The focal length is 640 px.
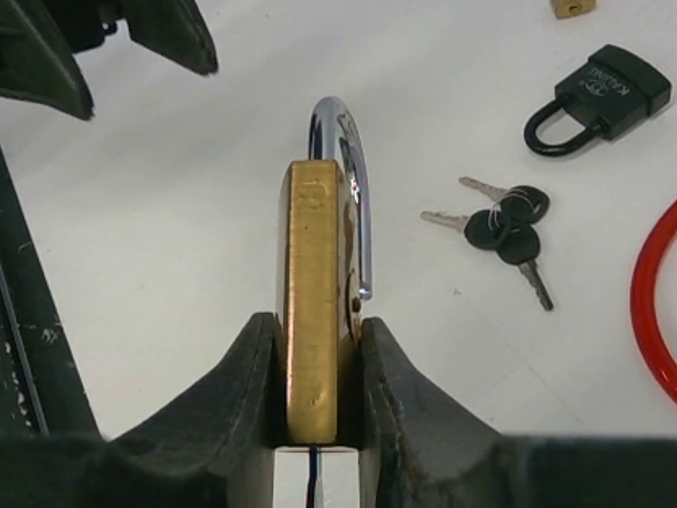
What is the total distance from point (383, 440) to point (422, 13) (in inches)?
20.50

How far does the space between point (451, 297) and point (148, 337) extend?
20.9cm

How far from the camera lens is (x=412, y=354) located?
1.238 feet

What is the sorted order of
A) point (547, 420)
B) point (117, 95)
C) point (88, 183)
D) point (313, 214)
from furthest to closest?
point (117, 95)
point (88, 183)
point (547, 420)
point (313, 214)

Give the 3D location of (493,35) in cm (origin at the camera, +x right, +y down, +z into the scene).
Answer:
(12.2, -17.3, 50.3)

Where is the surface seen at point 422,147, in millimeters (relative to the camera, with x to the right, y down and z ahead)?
(60, -77, 461)

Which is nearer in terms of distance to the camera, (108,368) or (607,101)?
(607,101)

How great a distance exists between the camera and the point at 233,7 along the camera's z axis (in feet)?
2.08

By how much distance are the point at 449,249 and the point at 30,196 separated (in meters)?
0.39

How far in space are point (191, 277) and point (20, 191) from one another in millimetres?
231

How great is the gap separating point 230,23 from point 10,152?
25.0 cm

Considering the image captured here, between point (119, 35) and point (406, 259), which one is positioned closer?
point (406, 259)

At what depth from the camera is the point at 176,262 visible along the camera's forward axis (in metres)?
0.47

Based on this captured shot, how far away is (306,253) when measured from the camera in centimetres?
10.9

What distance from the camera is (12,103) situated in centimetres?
66.0

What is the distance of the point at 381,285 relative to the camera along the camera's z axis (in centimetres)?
40.9

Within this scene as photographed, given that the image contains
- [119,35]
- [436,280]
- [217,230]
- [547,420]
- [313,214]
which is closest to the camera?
[313,214]

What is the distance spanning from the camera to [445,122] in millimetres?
468

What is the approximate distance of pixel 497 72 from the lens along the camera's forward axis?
481 millimetres

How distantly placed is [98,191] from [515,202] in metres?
0.35

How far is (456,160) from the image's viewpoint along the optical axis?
17.53 inches

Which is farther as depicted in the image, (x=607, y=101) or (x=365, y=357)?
(x=607, y=101)

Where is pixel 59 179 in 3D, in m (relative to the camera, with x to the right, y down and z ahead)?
(-0.252, -0.067, 0.566)
